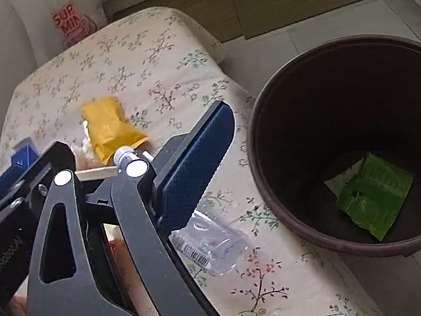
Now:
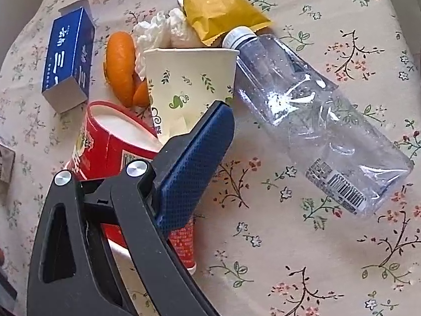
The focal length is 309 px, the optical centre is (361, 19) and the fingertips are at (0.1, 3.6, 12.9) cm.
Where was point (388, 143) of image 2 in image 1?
[236, 218]
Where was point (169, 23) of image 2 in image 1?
[83, 150]
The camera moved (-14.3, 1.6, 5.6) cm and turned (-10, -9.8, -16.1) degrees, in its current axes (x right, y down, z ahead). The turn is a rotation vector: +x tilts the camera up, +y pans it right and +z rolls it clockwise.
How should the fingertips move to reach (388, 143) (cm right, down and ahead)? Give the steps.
Match in image 1: (236, 218)
Lens distortion: too large to triangulate
Depth by eye ≈ 19.7 cm
Right of the camera ≈ 1.9 cm
Down from the camera ≈ 8.5 cm
From the fingertips = (right, down, depth) − fingertips = (1.9, 8.5, 19.7) − (0.1, 3.6, 12.9) = (1.8, 4.9, 6.8) cm
Would the fingertips close on that exact spot? no
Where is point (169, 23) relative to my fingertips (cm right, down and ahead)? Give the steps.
Match in image 1: (83, 150)
Lens distortion: too large to triangulate
Depth by eye ≈ 24.4 cm
Right of the camera ≈ -17.7 cm
Down from the camera ≈ 0.4 cm
From the fingertips = (right, down, depth) − fingertips = (-17.7, 0.4, 24.4) − (0.1, 3.6, 12.9) = (-17.8, -3.2, 11.5) cm
Would the fingertips close on that exact spot? no
